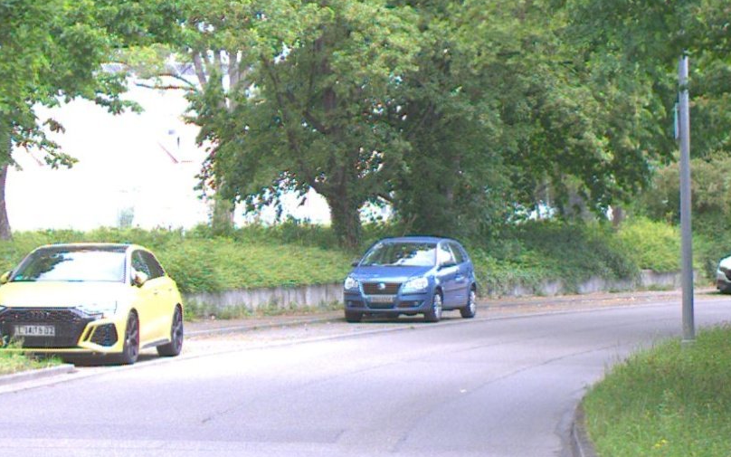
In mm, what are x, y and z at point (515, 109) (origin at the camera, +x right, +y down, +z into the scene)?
(2960, -2326, 61545)

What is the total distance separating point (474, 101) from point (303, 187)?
11964 millimetres

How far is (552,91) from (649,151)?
14.3m

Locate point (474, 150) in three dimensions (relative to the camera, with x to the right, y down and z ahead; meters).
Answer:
(2.29, -1.62, 65.57)

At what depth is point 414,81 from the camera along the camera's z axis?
60.2 meters

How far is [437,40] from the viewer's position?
5829cm

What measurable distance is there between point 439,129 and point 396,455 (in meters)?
41.4

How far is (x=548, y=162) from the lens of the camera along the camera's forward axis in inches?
2995

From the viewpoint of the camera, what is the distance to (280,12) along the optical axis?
54988mm

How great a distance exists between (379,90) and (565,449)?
35.9m

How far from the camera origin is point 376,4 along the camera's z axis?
189ft

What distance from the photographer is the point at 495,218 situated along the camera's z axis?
65.5m

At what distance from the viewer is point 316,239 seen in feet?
225

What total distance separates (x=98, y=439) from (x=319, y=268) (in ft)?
109

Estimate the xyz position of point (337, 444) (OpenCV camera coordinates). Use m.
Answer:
(-0.21, 1.64, 23.63)

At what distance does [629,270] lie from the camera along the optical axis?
72.8 m

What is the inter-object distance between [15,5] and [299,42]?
24.5 meters

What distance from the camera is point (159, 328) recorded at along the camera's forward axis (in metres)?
36.4
